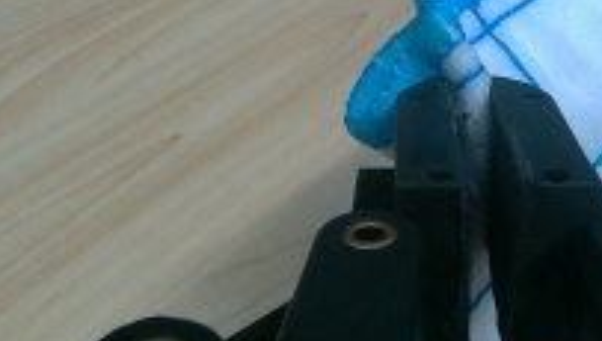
What's the camera depth reading for pixel (369, 4)? Around 0.290 m.
In the actual world, pixel (60, 309) is how far from pixel (336, 235)? Around 0.173 m.
Farther one, pixel (336, 235) or pixel (60, 309)? Pixel (60, 309).
Find the depth of pixel (188, 99). Around 0.268 m.
Compute the depth of pixel (277, 78) in camera coordinates. Around 0.269 m.
Quick one: depth of pixel (22, 34)? Around 0.298 m.
Does pixel (96, 241) sit beyond the 0.1 m mark from the camera? Yep.
